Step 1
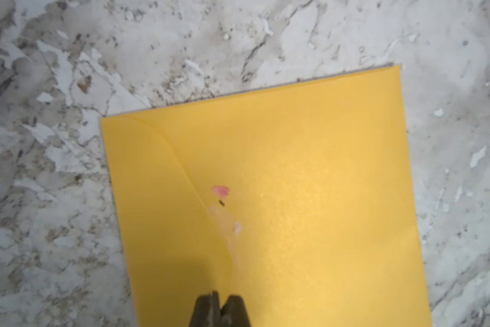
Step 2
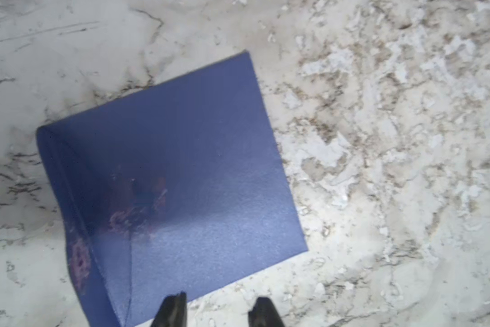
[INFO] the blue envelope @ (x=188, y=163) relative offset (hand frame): left by 1 centimeter, up by 0 centimeters, forward by 8 centimeters
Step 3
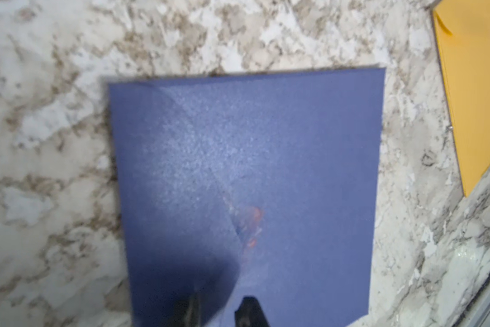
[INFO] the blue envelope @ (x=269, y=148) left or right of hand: right
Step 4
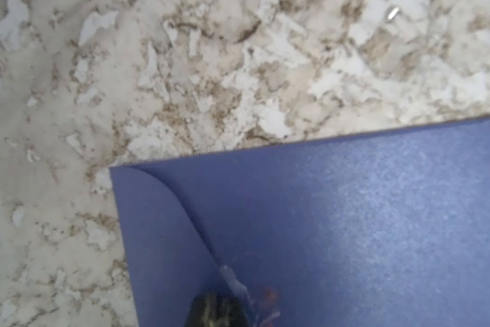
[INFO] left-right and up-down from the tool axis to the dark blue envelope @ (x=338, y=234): right by 3 centimeters, up by 3 centimeters
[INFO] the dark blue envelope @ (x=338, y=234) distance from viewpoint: 8 centimeters
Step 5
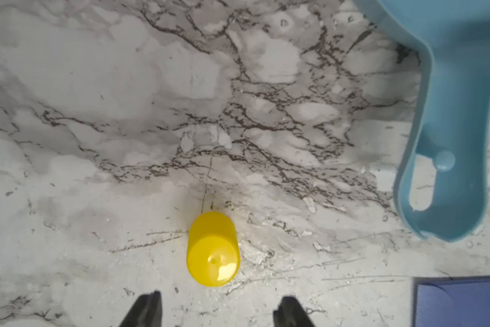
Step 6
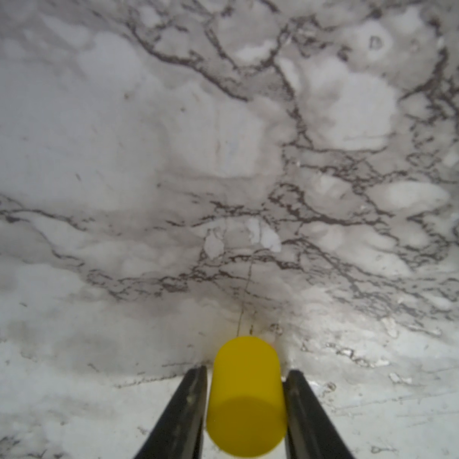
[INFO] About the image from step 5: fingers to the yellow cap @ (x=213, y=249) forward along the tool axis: 4 centimeters
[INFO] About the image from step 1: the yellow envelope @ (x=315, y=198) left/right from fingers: right by 4 centimeters
